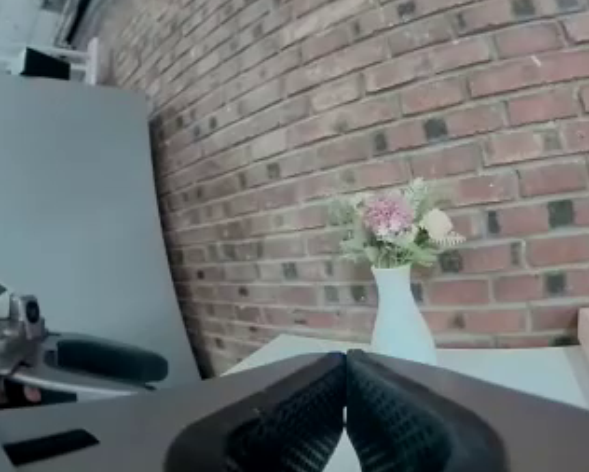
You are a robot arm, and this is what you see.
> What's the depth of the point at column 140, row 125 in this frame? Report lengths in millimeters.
~844 millimeters.
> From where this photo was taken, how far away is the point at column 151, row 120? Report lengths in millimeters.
~982 millimeters.
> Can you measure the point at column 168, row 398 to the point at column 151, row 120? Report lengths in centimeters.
~114.3 centimeters.
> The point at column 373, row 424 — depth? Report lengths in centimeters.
~8.6 centimeters.
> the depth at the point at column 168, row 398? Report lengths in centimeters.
~7.5 centimeters.
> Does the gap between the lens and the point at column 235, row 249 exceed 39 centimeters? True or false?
True.
